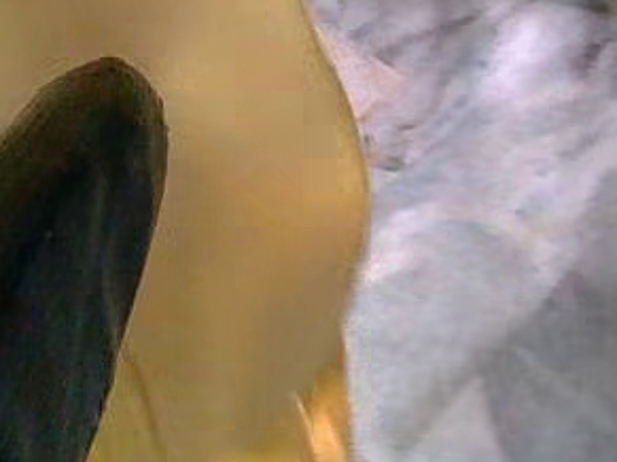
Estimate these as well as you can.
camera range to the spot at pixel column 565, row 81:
979mm
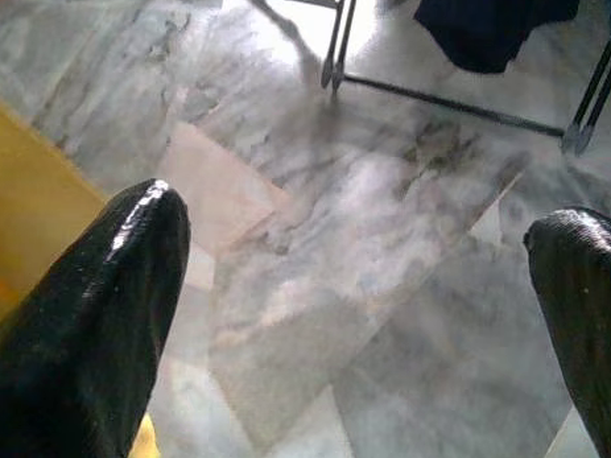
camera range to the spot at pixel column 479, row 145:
1155mm
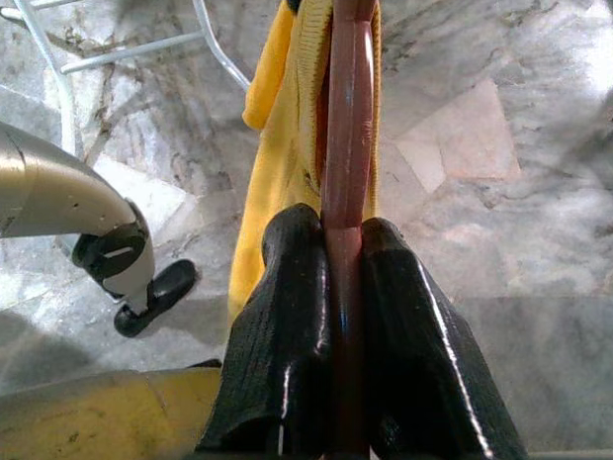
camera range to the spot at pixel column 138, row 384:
244mm
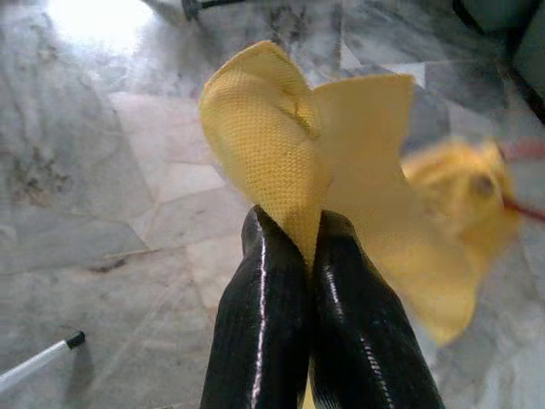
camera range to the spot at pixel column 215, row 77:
90mm
